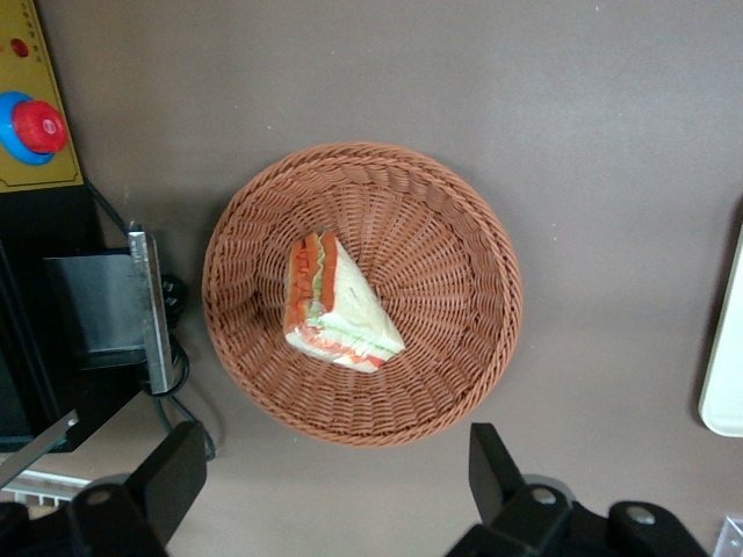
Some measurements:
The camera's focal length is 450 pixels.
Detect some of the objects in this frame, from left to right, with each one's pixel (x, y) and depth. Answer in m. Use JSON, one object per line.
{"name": "red emergency stop button", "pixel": [38, 125], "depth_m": 0.364}
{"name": "sandwich", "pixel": [333, 315], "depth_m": 0.333}
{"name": "brown wicker basket", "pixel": [442, 265], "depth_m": 0.435}

